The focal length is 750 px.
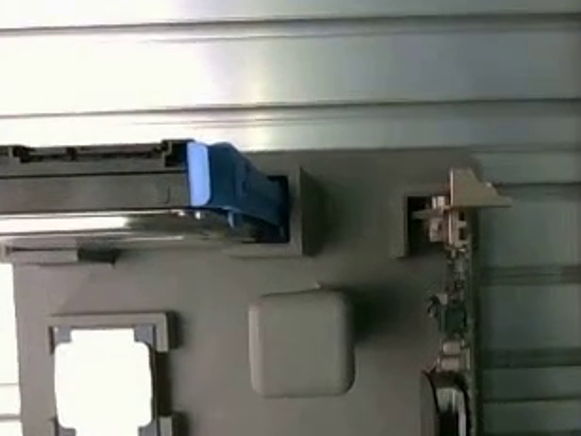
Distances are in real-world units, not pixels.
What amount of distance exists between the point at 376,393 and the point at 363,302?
0.043m

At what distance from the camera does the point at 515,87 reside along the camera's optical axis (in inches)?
13.63

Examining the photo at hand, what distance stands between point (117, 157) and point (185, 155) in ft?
0.063

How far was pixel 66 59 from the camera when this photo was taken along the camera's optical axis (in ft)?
1.246

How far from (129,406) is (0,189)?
159 mm

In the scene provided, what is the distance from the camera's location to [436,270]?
1.127 feet

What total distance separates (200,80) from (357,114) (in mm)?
75

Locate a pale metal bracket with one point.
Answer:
(453, 204)

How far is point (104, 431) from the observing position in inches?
13.55

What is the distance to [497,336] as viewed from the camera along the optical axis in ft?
1.119

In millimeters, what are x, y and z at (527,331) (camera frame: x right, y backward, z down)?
(112, -339, 53)

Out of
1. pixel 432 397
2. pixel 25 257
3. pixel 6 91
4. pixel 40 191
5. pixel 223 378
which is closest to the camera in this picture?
pixel 40 191

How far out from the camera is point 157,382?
355 mm

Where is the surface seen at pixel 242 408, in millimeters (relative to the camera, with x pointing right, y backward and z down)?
(-23, -351, 90)

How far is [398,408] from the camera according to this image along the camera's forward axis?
1.120 ft

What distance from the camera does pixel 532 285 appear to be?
1.115ft

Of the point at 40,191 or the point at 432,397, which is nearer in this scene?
the point at 40,191

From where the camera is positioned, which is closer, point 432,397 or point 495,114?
point 432,397
